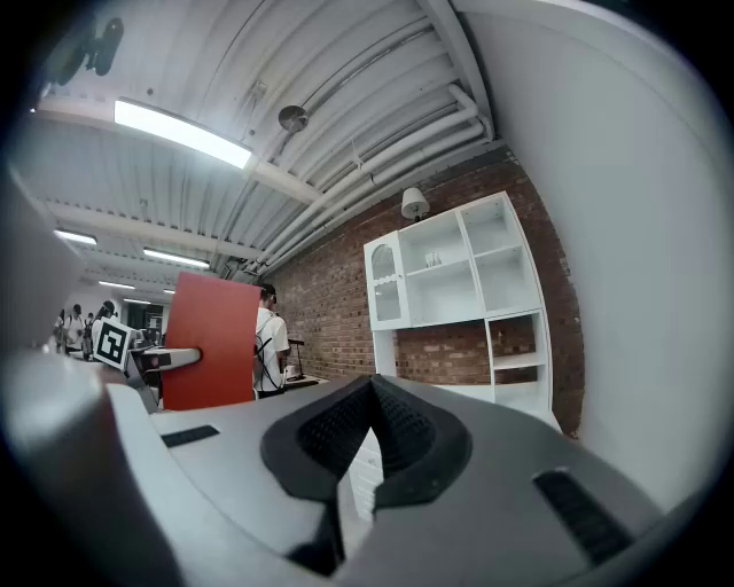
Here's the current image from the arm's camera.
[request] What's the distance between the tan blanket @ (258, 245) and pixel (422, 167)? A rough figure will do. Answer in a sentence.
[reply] I'd need a view that shows the tan blanket, and this one doesn't.
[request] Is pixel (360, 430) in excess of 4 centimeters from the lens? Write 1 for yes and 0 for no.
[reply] 1
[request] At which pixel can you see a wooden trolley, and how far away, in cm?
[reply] I can't see the wooden trolley here.
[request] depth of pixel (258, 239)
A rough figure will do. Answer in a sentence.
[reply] From the viewpoint of this photo, pixel (258, 239) is 272 centimeters away.
